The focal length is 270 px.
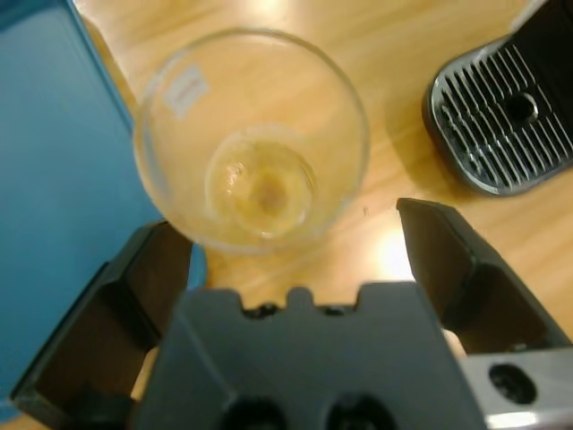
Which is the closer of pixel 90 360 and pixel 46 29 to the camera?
pixel 90 360

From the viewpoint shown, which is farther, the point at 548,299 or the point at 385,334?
the point at 548,299

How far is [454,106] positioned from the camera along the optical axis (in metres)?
0.150

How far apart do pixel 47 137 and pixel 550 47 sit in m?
0.297

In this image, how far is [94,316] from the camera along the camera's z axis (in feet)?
0.218

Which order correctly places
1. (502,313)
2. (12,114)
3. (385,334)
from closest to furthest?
(385,334)
(502,313)
(12,114)

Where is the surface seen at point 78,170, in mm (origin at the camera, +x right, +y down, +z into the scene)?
(-130, -37, 160)

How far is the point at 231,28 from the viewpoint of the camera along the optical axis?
0.569 ft

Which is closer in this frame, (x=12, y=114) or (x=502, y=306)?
(x=502, y=306)

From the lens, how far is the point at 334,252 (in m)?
0.163

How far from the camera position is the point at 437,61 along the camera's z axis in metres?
0.178

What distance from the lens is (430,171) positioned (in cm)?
17.0

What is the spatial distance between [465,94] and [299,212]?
0.116 metres

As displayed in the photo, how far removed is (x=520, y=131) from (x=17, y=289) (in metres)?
0.308

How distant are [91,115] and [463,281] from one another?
8.40 inches

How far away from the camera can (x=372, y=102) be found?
17.3 centimetres

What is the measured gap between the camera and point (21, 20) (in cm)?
16.7

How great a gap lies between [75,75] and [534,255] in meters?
0.315

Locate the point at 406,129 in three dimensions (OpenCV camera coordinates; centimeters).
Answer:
(7.4, -6.7, 17.2)

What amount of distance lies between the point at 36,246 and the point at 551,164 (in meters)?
0.305

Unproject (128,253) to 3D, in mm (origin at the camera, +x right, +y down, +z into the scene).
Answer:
(-51, 6, 82)

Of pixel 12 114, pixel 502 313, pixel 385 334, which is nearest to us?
pixel 385 334

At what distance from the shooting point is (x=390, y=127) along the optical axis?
0.564 ft
